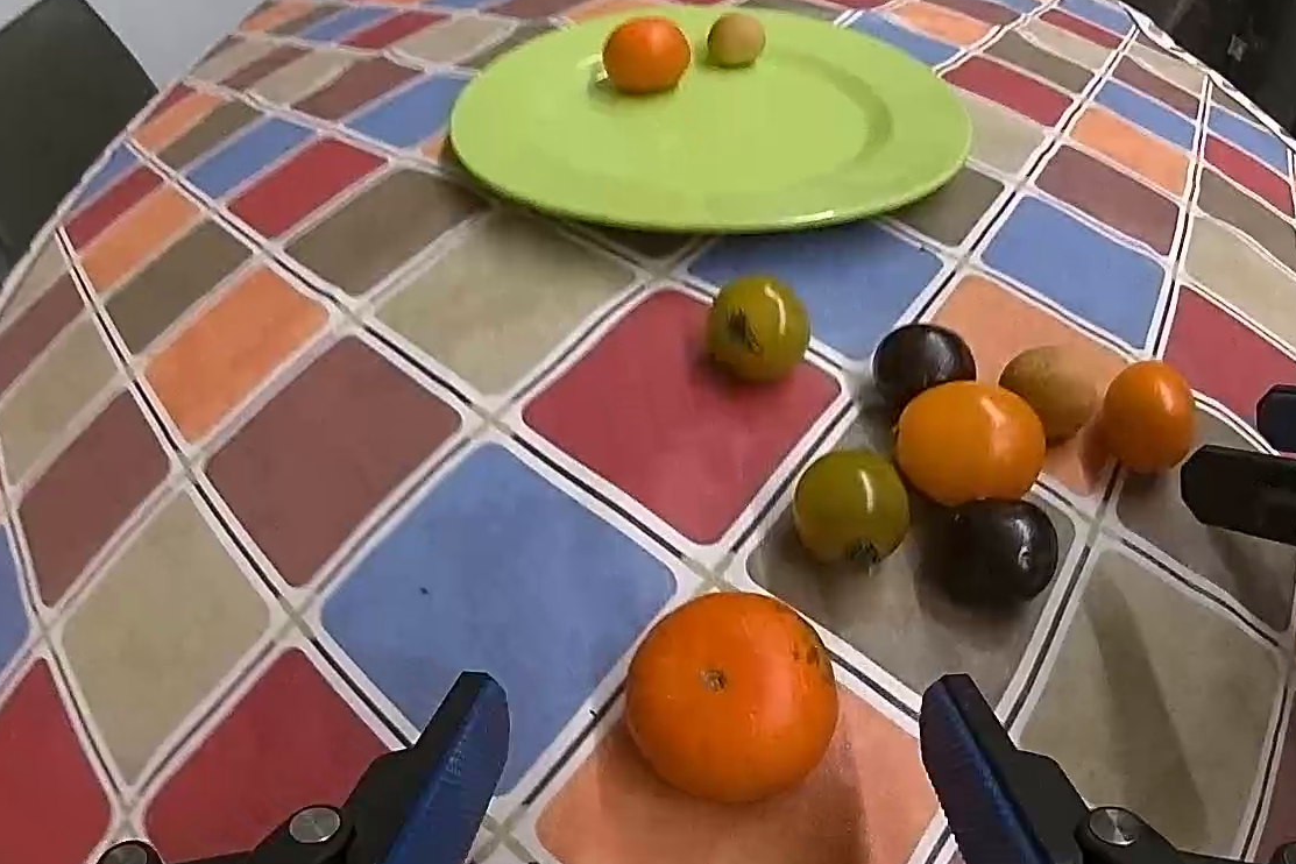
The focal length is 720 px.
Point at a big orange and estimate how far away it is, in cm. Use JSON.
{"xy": [731, 695], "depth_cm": 12.2}
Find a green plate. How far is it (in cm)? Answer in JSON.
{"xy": [781, 157], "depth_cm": 26.5}
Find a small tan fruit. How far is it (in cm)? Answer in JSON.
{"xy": [735, 37], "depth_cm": 29.7}
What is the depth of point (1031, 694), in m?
0.15
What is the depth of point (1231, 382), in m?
0.21
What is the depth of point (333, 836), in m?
0.07
